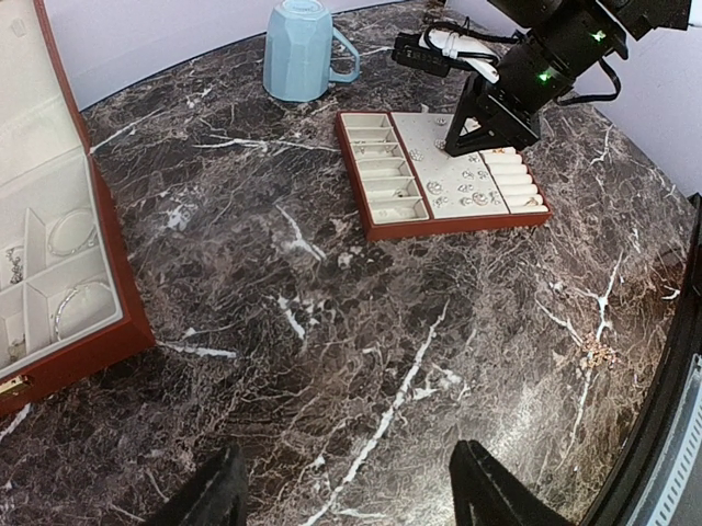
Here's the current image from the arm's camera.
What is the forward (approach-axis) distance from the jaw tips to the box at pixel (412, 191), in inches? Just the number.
11.2
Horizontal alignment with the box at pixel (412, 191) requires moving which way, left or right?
right
